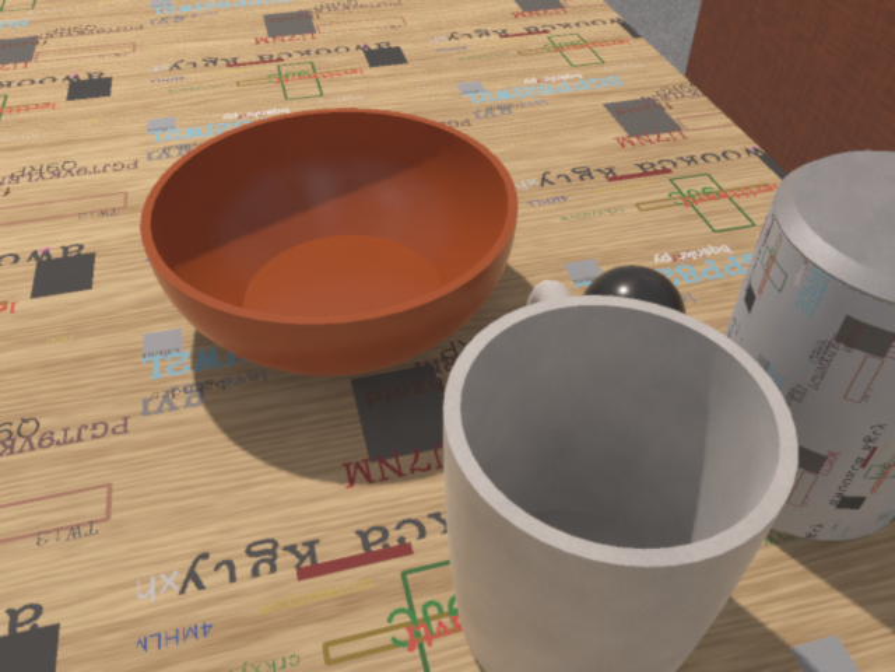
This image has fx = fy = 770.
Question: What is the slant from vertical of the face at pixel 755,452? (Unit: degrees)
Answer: 0°

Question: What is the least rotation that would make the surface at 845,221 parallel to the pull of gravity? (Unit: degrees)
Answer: 90°

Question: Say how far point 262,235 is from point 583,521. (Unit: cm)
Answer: 19.8 cm

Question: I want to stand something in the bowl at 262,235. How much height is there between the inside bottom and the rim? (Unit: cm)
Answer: 5.1 cm

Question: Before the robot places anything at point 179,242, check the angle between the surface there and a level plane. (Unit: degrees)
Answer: 69°

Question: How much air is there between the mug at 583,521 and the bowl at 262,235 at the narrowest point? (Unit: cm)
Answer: 2.4 cm

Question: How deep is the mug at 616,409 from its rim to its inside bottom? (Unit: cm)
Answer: 9.1 cm

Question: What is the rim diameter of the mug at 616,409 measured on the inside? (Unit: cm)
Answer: 7.4 cm

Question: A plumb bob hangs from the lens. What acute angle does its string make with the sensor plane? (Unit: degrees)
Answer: 44°

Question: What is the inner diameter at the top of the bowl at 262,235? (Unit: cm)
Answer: 14.0 cm

